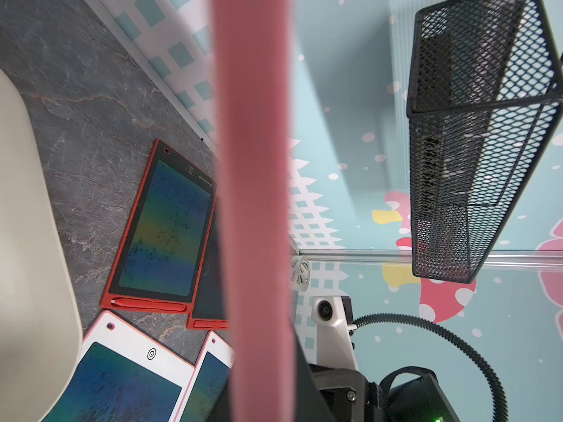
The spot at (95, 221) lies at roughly 0.260 m from the camera.
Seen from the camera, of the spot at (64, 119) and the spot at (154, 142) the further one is the spot at (154, 142).
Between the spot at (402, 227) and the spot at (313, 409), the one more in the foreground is the spot at (313, 409).
